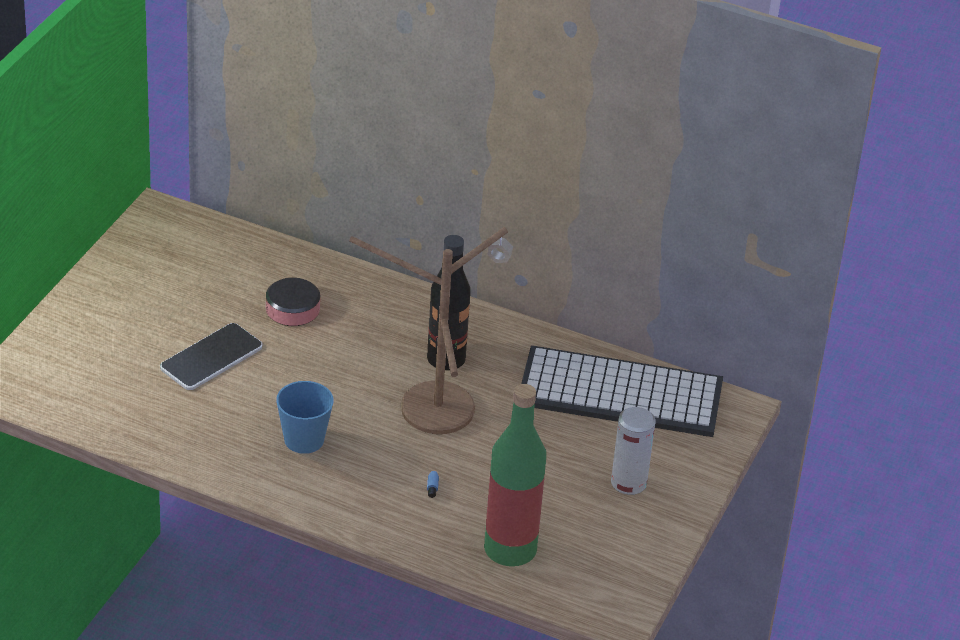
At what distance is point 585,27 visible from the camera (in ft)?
13.267

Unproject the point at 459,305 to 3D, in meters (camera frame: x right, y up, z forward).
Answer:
(-0.031, 0.022, 4.009)

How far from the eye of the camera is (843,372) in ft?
17.671

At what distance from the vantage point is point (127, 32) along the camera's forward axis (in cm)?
414.2

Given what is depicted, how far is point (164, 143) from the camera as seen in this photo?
583.6cm

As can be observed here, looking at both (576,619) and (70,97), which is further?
(70,97)

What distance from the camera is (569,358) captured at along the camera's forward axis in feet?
13.460

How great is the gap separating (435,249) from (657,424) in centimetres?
61.8

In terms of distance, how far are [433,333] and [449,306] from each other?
6.8 cm

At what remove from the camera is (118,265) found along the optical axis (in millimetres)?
4234

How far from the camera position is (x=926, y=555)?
5.002 meters

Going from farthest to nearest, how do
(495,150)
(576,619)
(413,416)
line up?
1. (495,150)
2. (413,416)
3. (576,619)

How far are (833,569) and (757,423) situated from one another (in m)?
1.000

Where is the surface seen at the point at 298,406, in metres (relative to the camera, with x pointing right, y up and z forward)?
(-0.269, -0.128, 3.949)

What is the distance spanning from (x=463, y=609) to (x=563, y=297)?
73.4cm

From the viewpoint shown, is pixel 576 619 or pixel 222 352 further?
pixel 222 352

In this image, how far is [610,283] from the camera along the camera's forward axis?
432.6 cm
